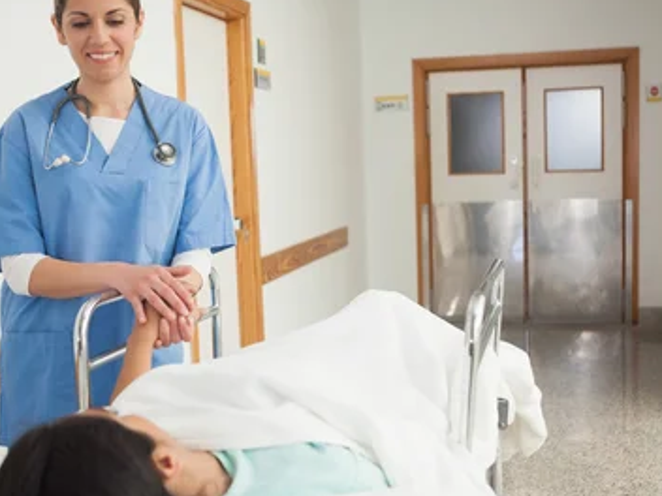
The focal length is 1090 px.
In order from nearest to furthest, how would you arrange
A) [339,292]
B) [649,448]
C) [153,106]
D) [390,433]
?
[390,433], [153,106], [649,448], [339,292]

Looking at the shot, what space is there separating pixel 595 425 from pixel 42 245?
3.32 m

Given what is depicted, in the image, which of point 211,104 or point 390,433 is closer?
point 390,433

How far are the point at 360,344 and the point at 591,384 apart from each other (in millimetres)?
3765

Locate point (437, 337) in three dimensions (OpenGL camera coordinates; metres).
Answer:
(0.22, -0.18, -2.24)

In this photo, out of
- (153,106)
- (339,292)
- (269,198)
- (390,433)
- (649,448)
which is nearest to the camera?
(390,433)

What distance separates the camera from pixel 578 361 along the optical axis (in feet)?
20.5

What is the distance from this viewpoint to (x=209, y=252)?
7.24 ft

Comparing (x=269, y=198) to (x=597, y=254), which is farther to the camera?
(x=597, y=254)

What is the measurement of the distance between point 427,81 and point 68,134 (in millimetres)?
5758

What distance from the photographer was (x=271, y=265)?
216 inches

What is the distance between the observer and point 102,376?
215 cm

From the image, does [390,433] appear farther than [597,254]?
No

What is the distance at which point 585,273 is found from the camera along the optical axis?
7547 mm

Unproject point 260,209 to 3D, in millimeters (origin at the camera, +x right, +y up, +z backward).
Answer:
(-350, 191, -5391)

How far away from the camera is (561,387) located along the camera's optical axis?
5.54m

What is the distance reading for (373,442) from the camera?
164 centimetres

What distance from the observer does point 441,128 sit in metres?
7.65

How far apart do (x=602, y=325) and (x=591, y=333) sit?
28 centimetres

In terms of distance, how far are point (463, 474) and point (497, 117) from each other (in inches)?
239

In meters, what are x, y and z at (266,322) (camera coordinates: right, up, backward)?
(-0.33, -0.38, -5.48)

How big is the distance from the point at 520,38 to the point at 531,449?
518cm

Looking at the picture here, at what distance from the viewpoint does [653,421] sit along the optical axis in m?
4.81
